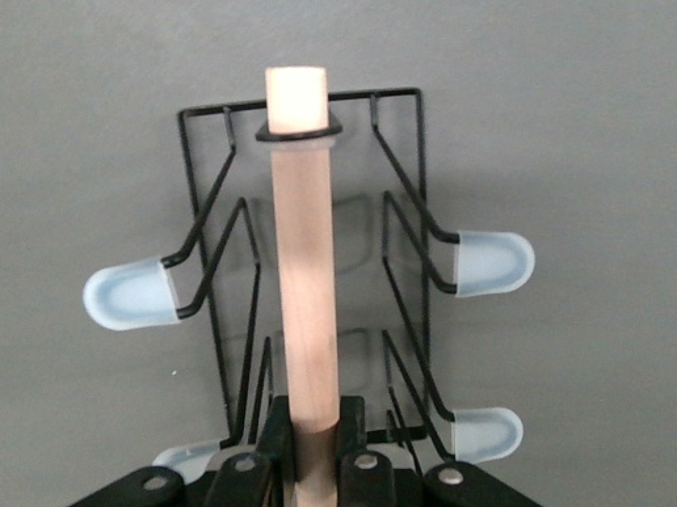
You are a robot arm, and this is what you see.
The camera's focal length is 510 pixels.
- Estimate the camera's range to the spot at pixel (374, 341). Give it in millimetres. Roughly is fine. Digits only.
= 327
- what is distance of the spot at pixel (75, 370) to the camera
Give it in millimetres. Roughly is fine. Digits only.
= 322
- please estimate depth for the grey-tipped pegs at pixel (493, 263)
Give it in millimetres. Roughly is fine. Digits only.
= 155
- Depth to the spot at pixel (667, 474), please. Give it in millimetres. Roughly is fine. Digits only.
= 370
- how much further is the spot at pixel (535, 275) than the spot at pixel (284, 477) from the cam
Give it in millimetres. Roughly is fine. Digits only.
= 188
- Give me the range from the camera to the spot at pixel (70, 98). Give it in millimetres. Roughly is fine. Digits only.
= 276
